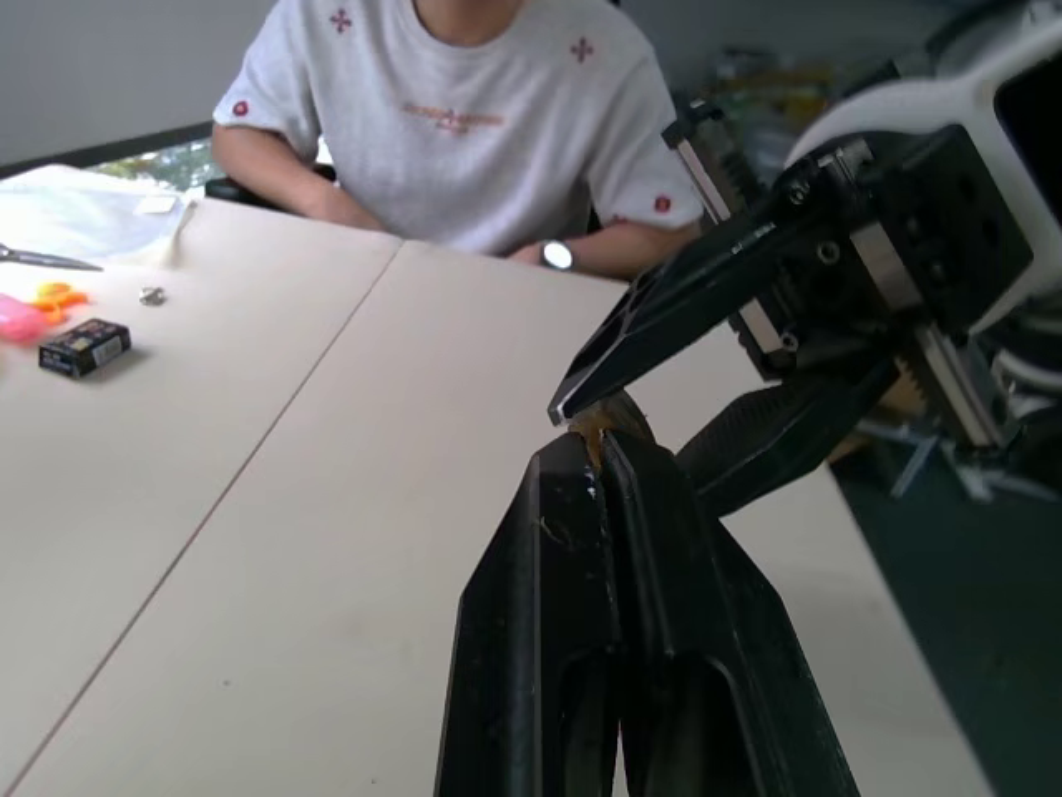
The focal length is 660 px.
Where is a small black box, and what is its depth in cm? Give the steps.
Position in the image: (83, 349)
Endpoints: (75, 329), (95, 370)
Size in pixels = sqrt((95 - 75)**2 + (370 - 329)**2) = 46 px
Real size ~ 3.0 cm
Depth = focal length * real size / size in pixels = 660 * 3.0 / 46 = 43.0 cm
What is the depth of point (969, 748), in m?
0.301
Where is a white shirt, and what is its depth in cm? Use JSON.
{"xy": [485, 148], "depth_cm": 81.6}
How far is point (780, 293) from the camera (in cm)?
14.8
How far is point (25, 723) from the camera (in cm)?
23.4
